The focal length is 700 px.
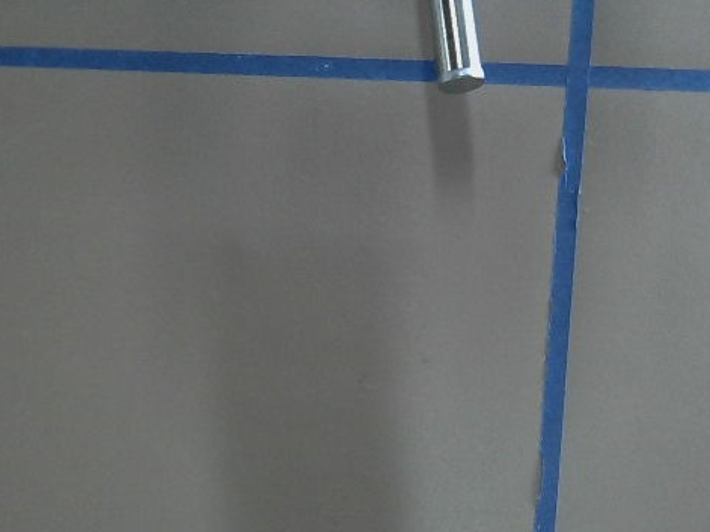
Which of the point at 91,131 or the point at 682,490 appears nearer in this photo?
the point at 682,490

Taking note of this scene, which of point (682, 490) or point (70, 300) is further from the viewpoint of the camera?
point (70, 300)

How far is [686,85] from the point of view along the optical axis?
313 millimetres

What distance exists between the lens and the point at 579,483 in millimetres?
327

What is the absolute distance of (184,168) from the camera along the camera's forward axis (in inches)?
13.69

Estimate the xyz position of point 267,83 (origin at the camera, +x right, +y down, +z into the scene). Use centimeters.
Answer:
(-4.2, -8.8, 34.0)

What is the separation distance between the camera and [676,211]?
0.32m

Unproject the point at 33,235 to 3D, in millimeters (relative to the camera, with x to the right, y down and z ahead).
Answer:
(-161, -15, 360)

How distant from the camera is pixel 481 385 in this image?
332mm

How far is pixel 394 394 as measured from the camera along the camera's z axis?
33.8 cm

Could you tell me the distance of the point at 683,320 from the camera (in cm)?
31.7

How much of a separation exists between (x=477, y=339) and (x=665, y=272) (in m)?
0.09

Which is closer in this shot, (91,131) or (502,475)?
(502,475)

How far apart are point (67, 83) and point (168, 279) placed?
0.358 ft

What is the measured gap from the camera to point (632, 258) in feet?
1.05

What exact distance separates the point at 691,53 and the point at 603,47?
39 millimetres

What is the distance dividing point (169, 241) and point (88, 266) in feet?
0.14

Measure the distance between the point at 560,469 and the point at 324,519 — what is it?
0.12 meters

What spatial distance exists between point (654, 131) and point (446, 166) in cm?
9.7

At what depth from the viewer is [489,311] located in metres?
0.33

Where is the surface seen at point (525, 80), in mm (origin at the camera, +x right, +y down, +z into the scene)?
(80, -87, 323)
